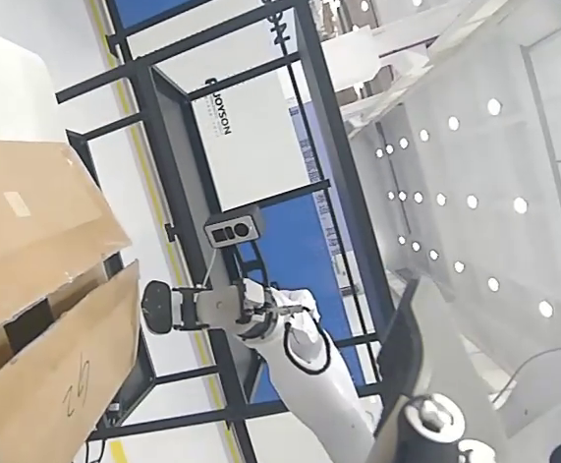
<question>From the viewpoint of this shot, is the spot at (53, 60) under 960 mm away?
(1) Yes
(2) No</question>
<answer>2</answer>
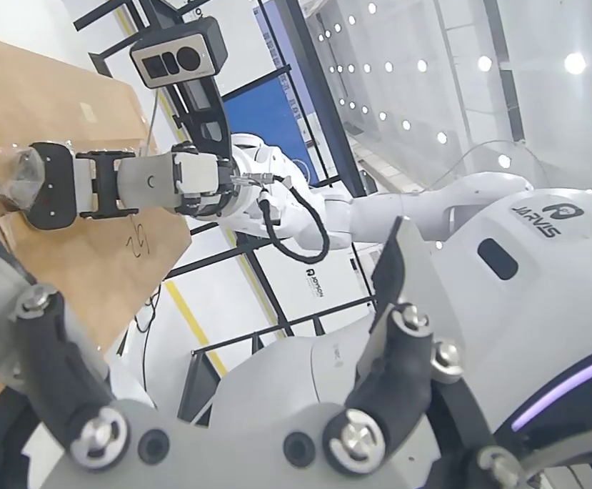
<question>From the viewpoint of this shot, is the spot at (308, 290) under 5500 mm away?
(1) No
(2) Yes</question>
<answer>2</answer>
